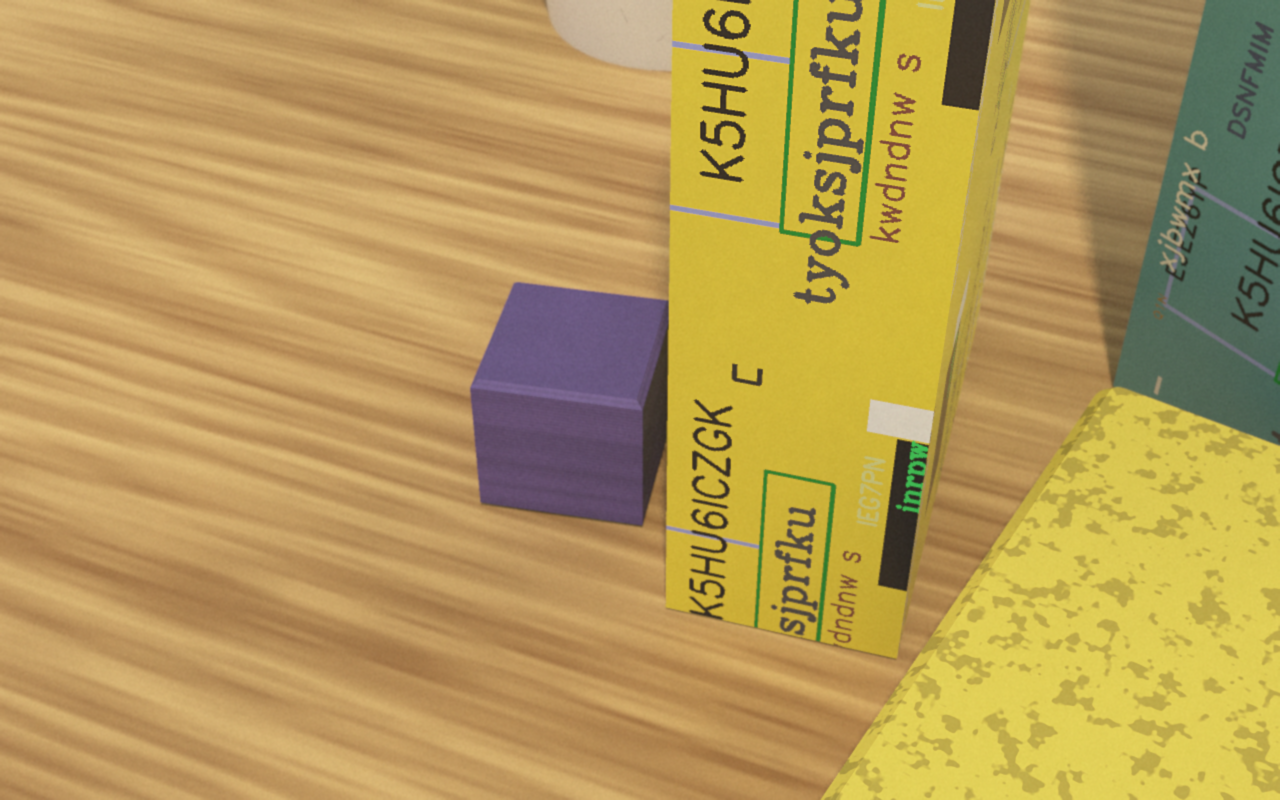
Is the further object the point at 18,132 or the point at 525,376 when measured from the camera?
the point at 18,132

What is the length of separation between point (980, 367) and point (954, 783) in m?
0.12

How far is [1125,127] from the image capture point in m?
0.37

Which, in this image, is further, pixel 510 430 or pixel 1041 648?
pixel 510 430

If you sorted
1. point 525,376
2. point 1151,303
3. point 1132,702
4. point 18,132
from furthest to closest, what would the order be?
point 18,132
point 1151,303
point 525,376
point 1132,702

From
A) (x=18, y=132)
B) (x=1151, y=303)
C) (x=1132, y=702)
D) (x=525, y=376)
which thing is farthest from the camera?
(x=18, y=132)

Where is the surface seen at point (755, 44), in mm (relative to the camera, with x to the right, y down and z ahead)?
(13, -41, 196)

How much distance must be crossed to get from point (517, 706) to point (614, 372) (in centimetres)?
5.4

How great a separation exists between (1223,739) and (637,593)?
9.7 cm

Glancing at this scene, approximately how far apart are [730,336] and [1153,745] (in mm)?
73

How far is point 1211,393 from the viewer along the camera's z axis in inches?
11.22

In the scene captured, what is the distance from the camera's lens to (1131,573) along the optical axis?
222mm

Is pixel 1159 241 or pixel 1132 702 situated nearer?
pixel 1132 702

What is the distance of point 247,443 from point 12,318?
0.06 meters

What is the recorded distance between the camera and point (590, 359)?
26.9 cm

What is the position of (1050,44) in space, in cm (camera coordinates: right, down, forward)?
(9.5, -8.3, 39.6)

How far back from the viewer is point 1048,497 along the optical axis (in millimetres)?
233

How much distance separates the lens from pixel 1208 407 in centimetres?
28.7

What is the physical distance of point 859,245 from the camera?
0.690 feet

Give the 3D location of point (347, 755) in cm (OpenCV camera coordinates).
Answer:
(-4.2, 5.1, 24.5)

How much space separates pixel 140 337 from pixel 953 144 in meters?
0.18

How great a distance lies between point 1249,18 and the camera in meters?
0.25

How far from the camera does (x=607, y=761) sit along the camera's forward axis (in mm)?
244
